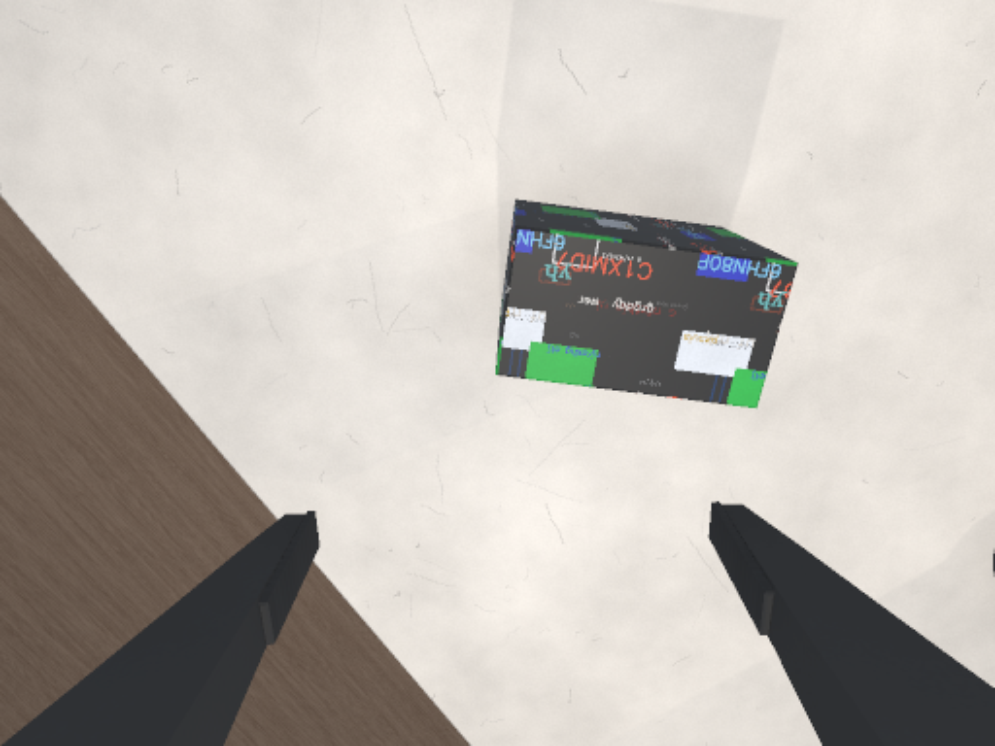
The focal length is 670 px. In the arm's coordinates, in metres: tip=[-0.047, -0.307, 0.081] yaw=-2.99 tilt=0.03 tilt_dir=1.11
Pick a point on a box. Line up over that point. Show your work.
Box: at (640, 304)
Going straight down, the gripper lands at: (513, 324)
Gap right in the picture ≈ 0.037 m
Gap up in the picture ≈ 0.027 m
Picture right, in the arm's axes = (cos(yaw), sin(yaw)) = (cos(-2.99), sin(-2.99)) = (-0.989, -0.151)
Picture up, in the arm's axes = (-sin(yaw), cos(yaw)) = (0.151, -0.989)
Move = gap right × picture right + gap up × picture up = 0.037 × (-0.989, -0.151) + 0.027 × (0.151, -0.989) = (-0.033, -0.032) m
Target = tip + move = (-0.047, -0.307) + (-0.033, -0.032) = (-0.080, -0.339) m
Distance to move = √((-0.033)² + (-0.032)²) = 0.046 m
Lined up before moving (within 0.02 m)? 0.046 ≥ 0.02, so no
